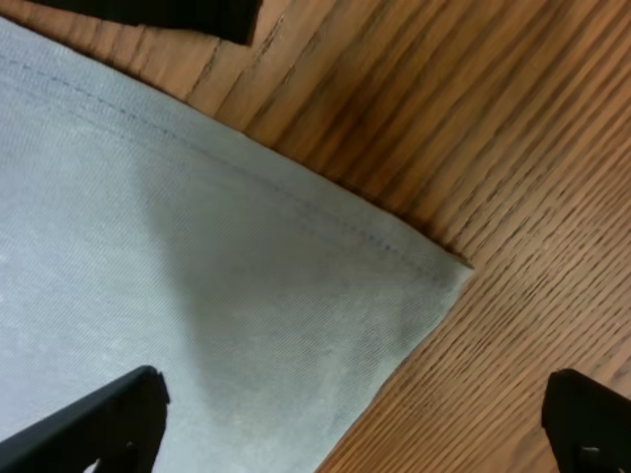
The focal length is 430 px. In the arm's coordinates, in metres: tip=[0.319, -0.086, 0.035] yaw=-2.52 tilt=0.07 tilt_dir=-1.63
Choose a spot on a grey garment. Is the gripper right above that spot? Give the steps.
Grey garment: at (150, 247)
Spot straight below the gripper: (349, 298)
Gap right in the image ≈ -0.060 m
Gap up in the image ≈ 0.016 m
Image right, in the arm's axes = (cos(yaw), sin(yaw)) = (cos(-2.52), sin(-2.52)) = (-0.813, -0.582)
Image up, in the arm's axes = (-sin(yaw), cos(yaw)) = (0.582, -0.813)
Move = gap right · image right + gap up · image up = -0.060 · (-0.813, -0.582) + 0.016 · (0.582, -0.813) = (0.058, 0.022) m
Target = tip + move = (0.319, -0.086) + (0.058, 0.022) = (0.377, -0.064) m
Length of the move = √(0.058² + 0.022²) = 0.062 m
Lined up (within 0.02 m)? 0.062 ≥ 0.02, so no
